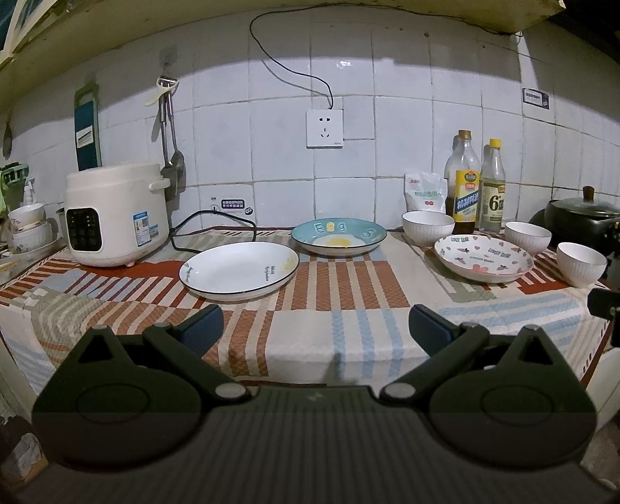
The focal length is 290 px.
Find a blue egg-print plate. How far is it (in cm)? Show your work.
Pixel: (326, 237)
Endpoints: (292, 237), (385, 237)
Size in the image = 385 − 292 = 93 px
Real size ≈ 19.6 cm
Depth = focal length × real size / size in the image = 290 × 19.6 / 93 = 61.1 cm
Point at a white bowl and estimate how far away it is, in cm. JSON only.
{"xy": [425, 226], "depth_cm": 55.0}
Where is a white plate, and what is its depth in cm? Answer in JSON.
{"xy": [479, 258], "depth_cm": 50.7}
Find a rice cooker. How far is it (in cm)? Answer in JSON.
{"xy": [115, 207], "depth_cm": 46.7}
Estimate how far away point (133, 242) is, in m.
0.508
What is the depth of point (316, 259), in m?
0.551
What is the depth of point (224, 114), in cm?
65.2
